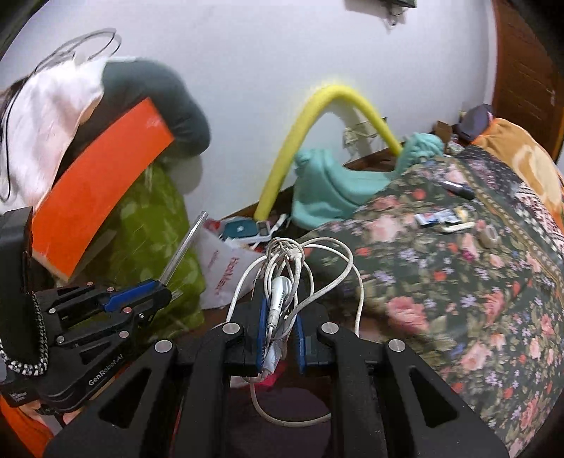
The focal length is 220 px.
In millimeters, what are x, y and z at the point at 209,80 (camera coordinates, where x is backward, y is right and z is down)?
(-548, -208, -486)

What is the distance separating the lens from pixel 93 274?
28.4 cm

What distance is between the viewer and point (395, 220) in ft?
0.972

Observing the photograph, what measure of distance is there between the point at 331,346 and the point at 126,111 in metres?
0.462

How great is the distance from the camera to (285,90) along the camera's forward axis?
0.672 m

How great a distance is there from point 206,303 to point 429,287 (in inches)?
28.40

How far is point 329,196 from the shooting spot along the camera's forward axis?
762 millimetres

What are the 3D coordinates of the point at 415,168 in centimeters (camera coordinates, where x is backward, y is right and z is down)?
(-36.0, 28.3, -13.0)

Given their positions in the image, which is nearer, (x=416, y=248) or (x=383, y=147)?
(x=416, y=248)

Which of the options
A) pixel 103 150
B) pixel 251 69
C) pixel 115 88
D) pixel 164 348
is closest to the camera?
pixel 164 348

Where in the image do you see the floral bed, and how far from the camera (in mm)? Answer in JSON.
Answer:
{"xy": [458, 281], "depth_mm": 218}

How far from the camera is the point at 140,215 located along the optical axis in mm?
309

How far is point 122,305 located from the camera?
0.130 meters

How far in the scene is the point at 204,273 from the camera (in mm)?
699

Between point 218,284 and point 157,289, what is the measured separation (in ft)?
1.893

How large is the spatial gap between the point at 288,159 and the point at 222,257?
1.515 ft

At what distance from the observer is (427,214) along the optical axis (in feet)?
0.929

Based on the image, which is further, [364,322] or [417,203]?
[417,203]
